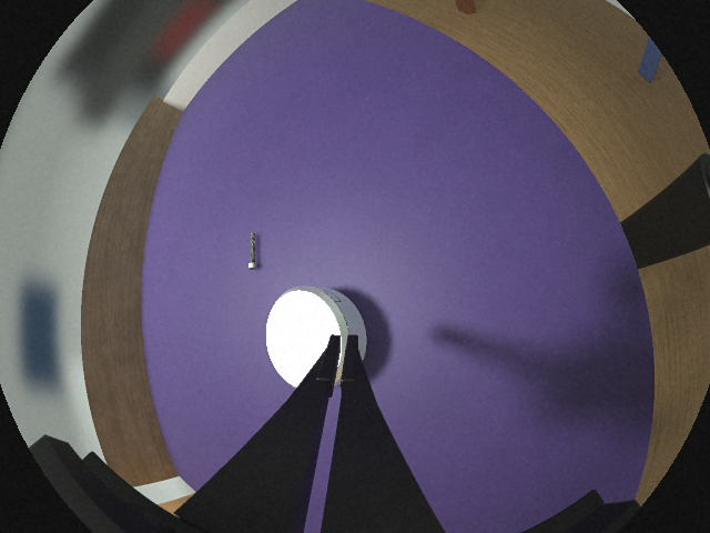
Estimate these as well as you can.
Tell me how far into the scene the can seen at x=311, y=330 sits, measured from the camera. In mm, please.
~162 millimeters.
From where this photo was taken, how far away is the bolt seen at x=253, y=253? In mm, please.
~253 millimeters.
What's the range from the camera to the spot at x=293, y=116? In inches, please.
~11.1 inches.
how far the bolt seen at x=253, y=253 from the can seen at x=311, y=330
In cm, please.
~14.0 centimeters.
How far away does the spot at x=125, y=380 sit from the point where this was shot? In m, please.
~0.444 meters.
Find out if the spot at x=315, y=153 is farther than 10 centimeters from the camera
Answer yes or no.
Yes.
